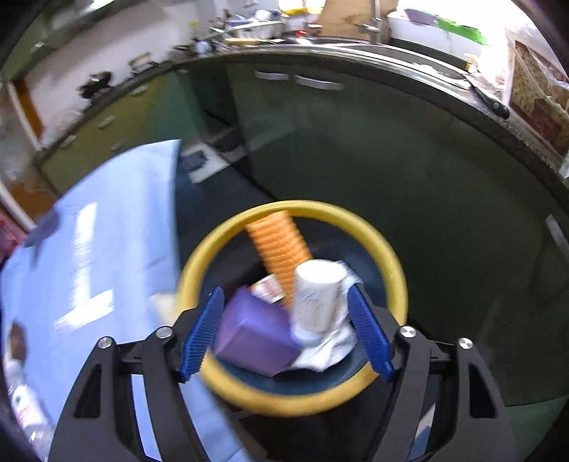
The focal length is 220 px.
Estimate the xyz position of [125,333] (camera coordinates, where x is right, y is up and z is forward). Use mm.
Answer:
(-142, -88, 146)

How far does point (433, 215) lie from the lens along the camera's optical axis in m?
0.383

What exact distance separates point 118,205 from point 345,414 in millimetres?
874

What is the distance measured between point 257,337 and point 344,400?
10.4 centimetres

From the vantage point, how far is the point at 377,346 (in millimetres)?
74

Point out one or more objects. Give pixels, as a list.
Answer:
- yellow-rimmed bin (397, 263)

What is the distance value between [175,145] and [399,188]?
0.476 metres

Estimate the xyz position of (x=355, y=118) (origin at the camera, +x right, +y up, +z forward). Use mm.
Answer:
(157, 250, 406)

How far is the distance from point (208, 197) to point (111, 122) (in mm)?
961

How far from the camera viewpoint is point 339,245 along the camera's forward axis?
271mm

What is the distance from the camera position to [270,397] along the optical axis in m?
0.149

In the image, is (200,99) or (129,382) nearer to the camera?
(129,382)

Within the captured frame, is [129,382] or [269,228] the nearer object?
[129,382]

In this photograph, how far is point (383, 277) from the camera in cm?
21.3

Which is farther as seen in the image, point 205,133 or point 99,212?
point 205,133

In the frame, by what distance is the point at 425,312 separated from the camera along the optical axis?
0.599 meters

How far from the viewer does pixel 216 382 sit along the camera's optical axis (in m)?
0.157

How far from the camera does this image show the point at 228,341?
19.5 centimetres
